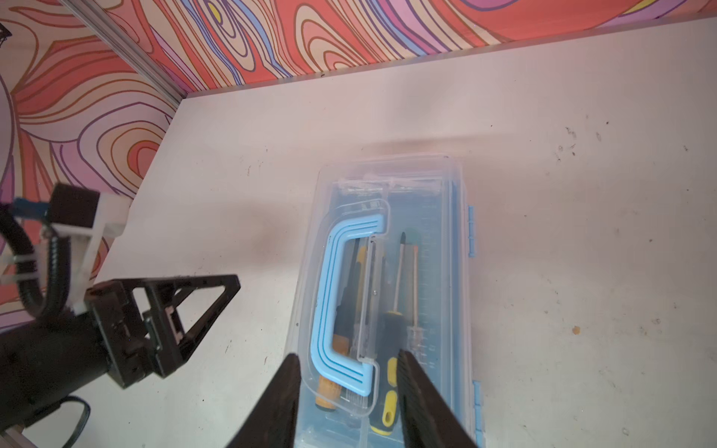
- The gripper needs to line up with the blue handle seen at (329,295); what side-to-side move does that take in mm? Count right as positive.
= -10
- In gripper-forward terms, how far away is the blue handle seen at (329,295) from the tips in mm?
= 105
